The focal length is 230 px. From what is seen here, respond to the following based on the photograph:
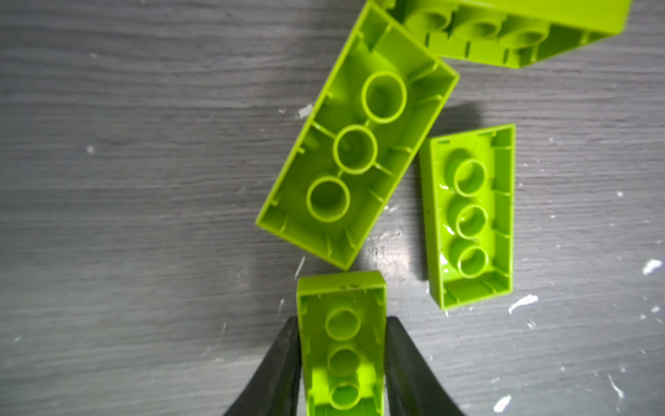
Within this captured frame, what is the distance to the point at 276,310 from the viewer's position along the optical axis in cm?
9.9

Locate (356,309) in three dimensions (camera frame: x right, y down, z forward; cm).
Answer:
(0.6, 3.8, 8.5)

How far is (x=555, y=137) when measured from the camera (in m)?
0.100

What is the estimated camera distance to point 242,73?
0.079m

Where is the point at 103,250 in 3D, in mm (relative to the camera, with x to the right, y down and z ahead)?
(-87, 18, 85)

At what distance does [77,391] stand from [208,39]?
0.456 ft

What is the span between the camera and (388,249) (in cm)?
10.0

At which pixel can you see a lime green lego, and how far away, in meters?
(342, 346), 0.086 meters

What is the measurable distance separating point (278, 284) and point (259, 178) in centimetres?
4.2

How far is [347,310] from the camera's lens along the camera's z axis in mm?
82

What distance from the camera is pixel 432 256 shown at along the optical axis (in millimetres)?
94

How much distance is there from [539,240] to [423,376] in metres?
0.089

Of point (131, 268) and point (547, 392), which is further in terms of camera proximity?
point (547, 392)

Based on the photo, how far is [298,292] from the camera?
0.078m

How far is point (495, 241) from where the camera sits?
0.097 meters

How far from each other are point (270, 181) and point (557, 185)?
0.413 feet

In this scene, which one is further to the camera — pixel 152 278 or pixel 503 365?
pixel 503 365

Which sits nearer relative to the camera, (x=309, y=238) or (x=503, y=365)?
(x=309, y=238)
